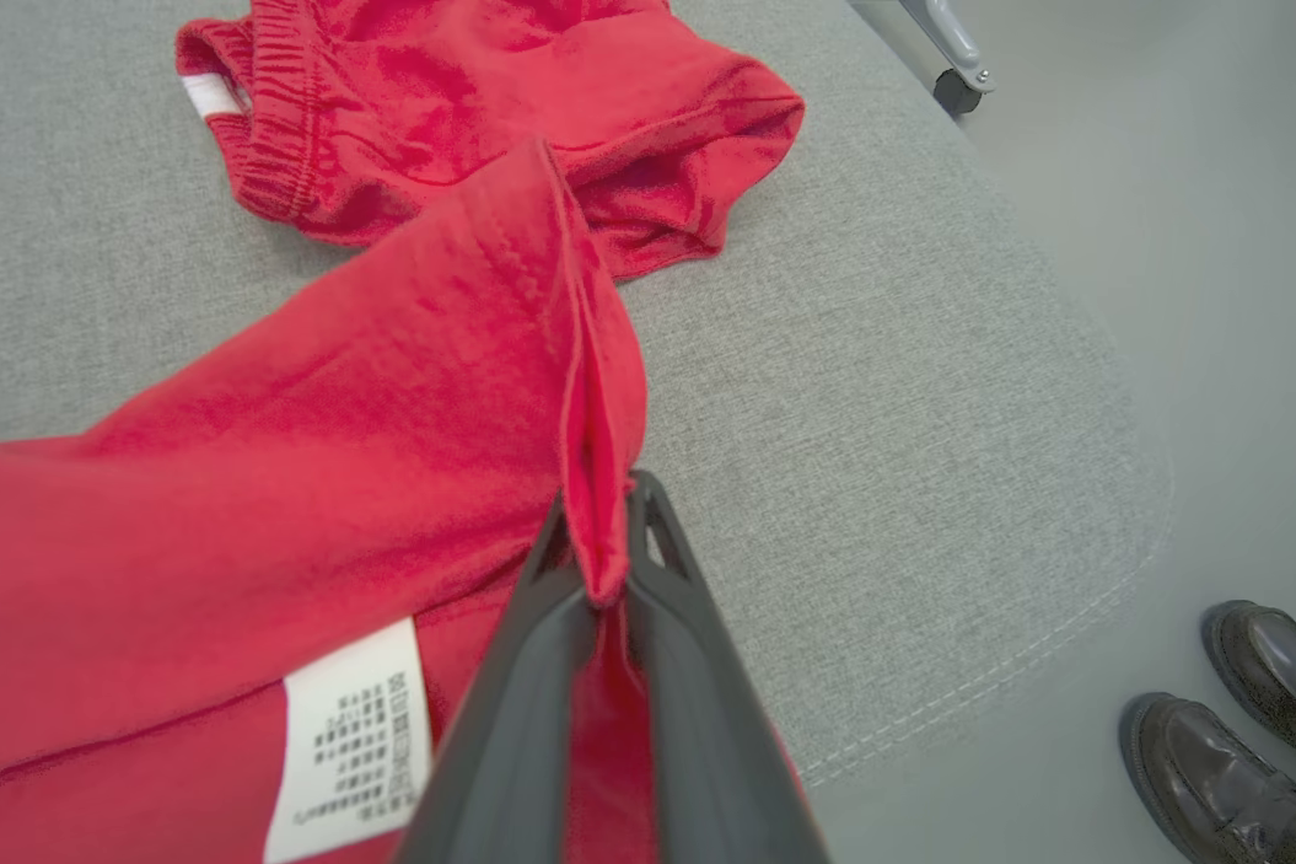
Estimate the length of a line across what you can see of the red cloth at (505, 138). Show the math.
Real size ≈ 19.6 cm
Endpoints: (216, 138), (792, 138)
Size in pixels = 792 - 216 = 576 px
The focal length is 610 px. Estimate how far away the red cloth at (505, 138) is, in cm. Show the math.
Distance from the camera = focal length × real size / size in pixels = 610 × 19.6 / 576 = 20.8 cm
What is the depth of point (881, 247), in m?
0.231
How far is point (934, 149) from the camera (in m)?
0.256
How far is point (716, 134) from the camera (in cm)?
20.0
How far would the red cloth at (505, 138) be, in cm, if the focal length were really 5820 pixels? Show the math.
Distance from the camera = focal length × real size / size in pixels = 5820 × 19.6 / 576 = 198.0 cm
